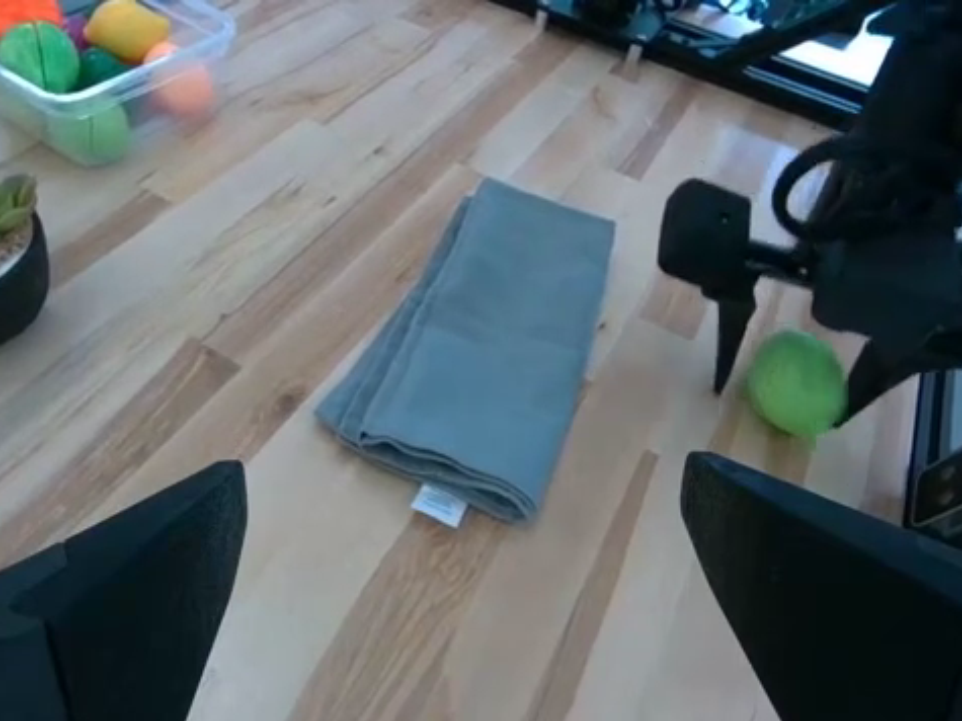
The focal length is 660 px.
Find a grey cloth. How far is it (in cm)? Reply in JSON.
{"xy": [450, 406], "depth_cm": 35.7}
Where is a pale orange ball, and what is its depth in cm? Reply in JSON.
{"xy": [185, 92], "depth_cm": 50.1}
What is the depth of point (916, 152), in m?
0.29
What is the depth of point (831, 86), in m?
0.66
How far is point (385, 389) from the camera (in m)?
0.36
